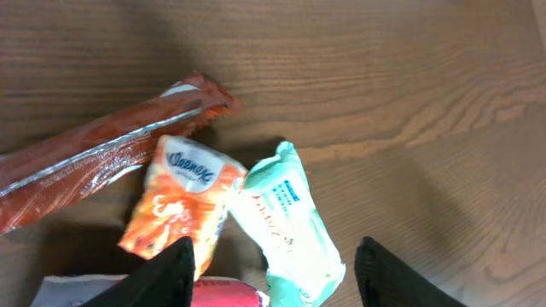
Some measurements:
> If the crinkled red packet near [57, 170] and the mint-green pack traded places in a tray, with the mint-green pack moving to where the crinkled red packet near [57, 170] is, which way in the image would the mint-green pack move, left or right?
left
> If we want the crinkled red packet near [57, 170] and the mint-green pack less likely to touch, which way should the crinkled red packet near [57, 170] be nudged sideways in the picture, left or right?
left
